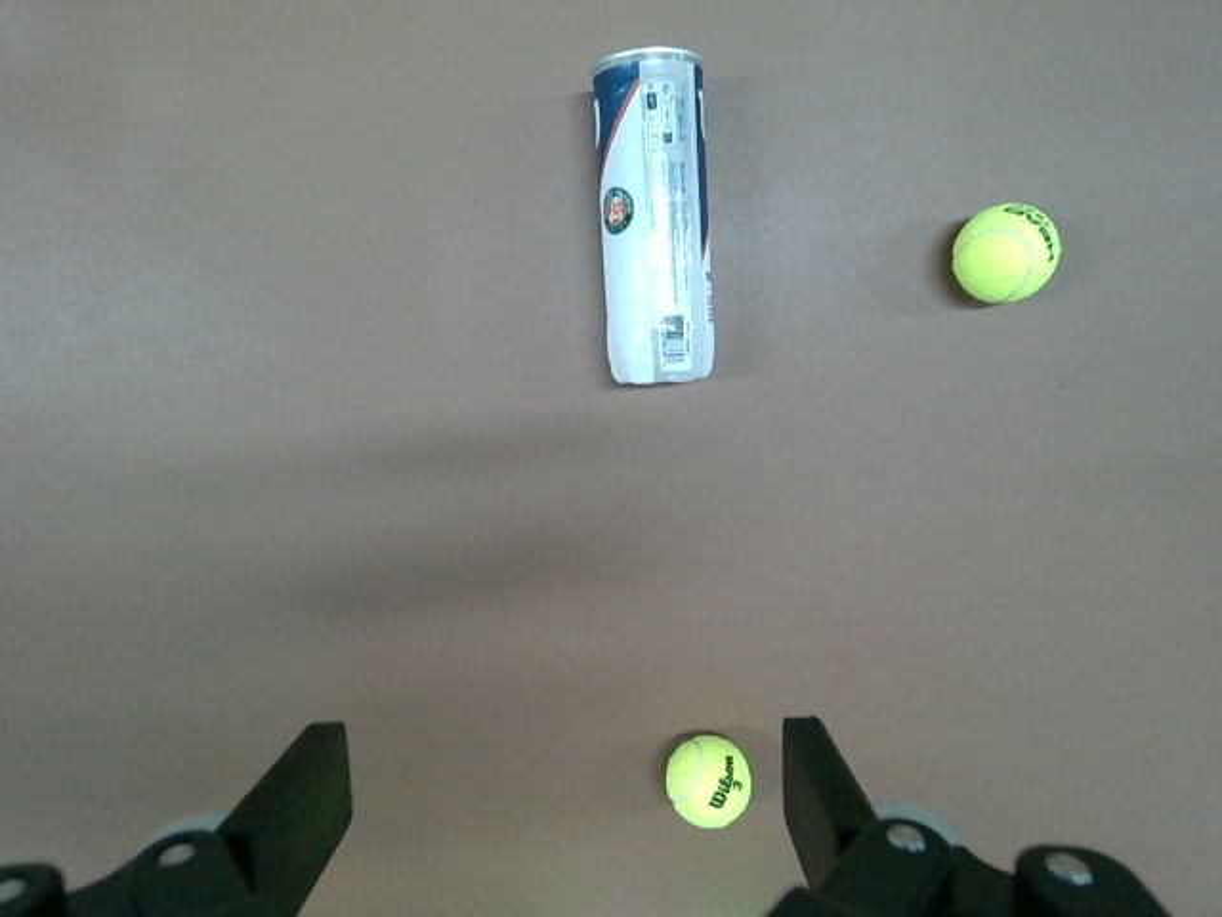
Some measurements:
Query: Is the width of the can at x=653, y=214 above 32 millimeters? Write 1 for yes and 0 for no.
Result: 1
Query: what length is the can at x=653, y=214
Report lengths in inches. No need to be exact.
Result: 8 inches
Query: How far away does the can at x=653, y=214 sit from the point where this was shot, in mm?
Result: 470 millimeters
